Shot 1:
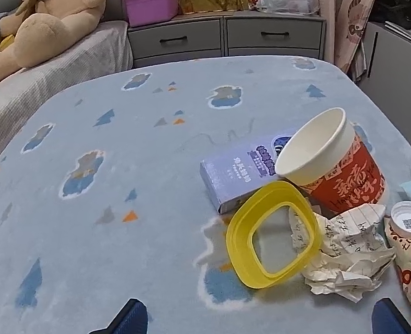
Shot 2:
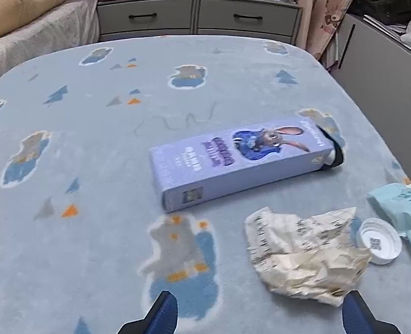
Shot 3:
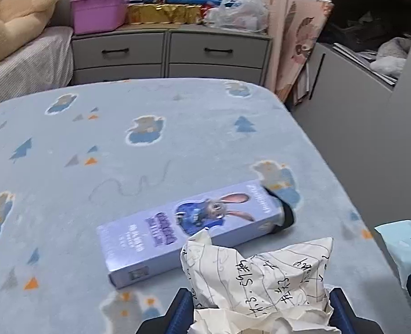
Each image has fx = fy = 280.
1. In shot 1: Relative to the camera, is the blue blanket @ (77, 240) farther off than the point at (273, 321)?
yes
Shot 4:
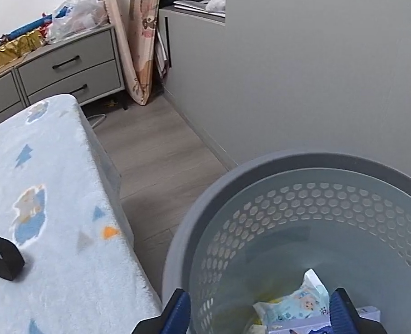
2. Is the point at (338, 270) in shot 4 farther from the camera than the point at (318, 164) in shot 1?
yes
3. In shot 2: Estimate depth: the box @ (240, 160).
0.211 m
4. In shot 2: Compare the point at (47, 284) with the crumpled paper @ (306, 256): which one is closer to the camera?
the crumpled paper @ (306, 256)
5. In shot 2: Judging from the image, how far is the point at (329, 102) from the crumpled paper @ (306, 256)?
0.290 m
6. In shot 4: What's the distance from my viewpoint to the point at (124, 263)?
0.209 m
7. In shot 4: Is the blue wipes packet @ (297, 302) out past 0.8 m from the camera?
no
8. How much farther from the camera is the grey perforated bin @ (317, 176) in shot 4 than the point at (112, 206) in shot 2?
0.047 m
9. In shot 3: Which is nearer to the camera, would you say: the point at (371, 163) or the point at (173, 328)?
the point at (173, 328)
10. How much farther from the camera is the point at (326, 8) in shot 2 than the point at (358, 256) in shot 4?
0.889 m
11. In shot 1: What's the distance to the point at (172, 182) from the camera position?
0.292 m
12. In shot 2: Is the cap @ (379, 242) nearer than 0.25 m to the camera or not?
yes
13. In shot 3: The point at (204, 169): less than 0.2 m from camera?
no
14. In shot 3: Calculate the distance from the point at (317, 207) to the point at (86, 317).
0.256 m
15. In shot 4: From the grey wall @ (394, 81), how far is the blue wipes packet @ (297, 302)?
0.335 m
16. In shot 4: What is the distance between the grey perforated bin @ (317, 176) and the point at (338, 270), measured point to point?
0.153 m
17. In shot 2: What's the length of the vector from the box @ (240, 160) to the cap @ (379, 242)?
0.134 m
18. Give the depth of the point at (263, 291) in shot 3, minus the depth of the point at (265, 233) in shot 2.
-0.082 m
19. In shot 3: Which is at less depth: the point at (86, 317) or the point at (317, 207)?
the point at (86, 317)
